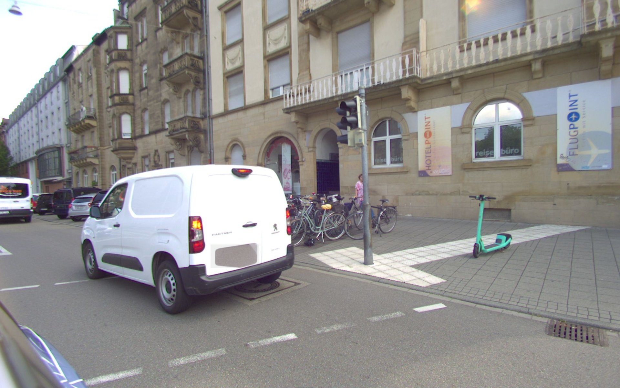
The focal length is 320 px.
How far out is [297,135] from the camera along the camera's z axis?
1488 centimetres

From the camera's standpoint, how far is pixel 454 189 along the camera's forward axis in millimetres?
10474

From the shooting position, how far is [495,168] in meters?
9.68

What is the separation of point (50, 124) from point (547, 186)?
57.8 metres

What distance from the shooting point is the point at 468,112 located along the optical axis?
33.2ft

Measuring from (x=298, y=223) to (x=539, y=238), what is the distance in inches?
250

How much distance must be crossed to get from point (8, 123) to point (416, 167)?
99931 mm

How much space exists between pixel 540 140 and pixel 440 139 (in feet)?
8.85

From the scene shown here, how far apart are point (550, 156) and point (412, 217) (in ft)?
13.9

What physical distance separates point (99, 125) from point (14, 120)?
2150 inches

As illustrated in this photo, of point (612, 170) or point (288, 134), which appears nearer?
point (612, 170)

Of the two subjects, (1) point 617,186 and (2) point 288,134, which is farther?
(2) point 288,134

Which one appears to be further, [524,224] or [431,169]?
[431,169]

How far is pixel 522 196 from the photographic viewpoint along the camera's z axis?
30.4ft

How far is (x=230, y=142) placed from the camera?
60.1 feet

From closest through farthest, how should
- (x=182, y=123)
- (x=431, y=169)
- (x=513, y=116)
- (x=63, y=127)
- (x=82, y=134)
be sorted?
(x=513, y=116) → (x=431, y=169) → (x=182, y=123) → (x=82, y=134) → (x=63, y=127)

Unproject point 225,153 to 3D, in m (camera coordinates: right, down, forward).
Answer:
(-4.57, -2.22, 18.56)

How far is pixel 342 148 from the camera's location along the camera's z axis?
1330cm

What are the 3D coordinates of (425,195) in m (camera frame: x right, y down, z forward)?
(4.16, 0.08, 11.13)

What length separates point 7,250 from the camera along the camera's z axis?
9251mm

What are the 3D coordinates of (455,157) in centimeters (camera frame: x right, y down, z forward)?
(486, -112, 1044)

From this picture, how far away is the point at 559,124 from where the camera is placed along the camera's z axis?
8635mm

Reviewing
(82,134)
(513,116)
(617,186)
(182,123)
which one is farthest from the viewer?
(82,134)
